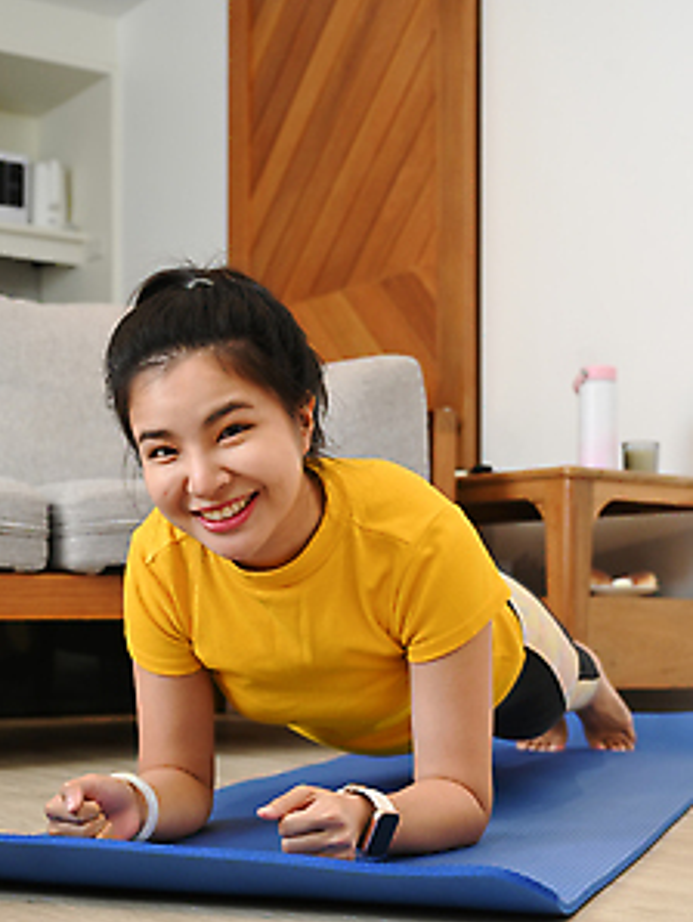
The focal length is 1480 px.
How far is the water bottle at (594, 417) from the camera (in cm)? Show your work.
Edges: (595, 365), (599, 469)
True size ≈ 20.0 cm
Size in pixels = sqrt((599 - 595)^2 + (469 - 365)^2) = 104 px
Depth = focal length * true size / size in pixels = 1480 * 20.0 / 104 = 284.6 cm
